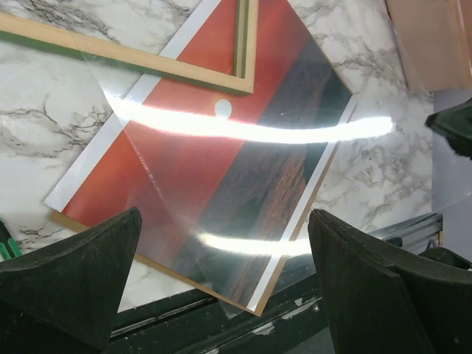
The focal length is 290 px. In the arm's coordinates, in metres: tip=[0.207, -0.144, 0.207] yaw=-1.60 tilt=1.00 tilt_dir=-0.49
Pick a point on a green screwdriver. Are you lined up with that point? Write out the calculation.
Green screwdriver: pixel (9, 247)
Where the gripper would land if lowered straight down: (128, 195)
Gap right in the picture ≈ -0.101 m
Gap up in the picture ≈ -0.040 m
Picture right, in the arm's axes = (cos(yaw), sin(yaw)) = (cos(-1.60), sin(-1.60)) = (-0.029, -1.000)
Picture up, in the arm's axes = (-sin(yaw), cos(yaw)) = (1.000, -0.029)
Move = gap right * picture right + gap up * picture up = -0.101 * (-0.029, -1.000) + (-0.040) * (1.000, -0.029) = (-0.037, 0.102) m
Goal = tip + move = (0.207, -0.144) + (-0.037, 0.102) = (0.170, -0.042) m
Distance to move = sqrt((-0.037)^2 + 0.102^2) = 0.109 m
Lined up (within 0.02 m)? 0.109 >= 0.02, so no
